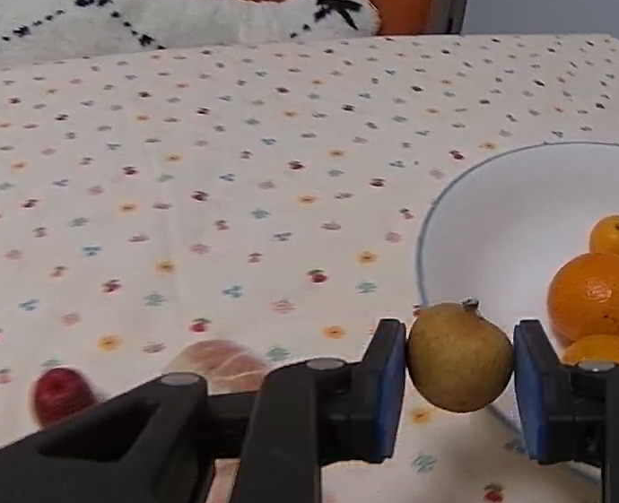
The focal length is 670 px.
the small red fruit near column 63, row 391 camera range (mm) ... 209
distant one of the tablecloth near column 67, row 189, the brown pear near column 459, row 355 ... tablecloth
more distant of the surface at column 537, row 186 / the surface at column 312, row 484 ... surface at column 537, row 186
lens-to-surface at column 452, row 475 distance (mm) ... 210
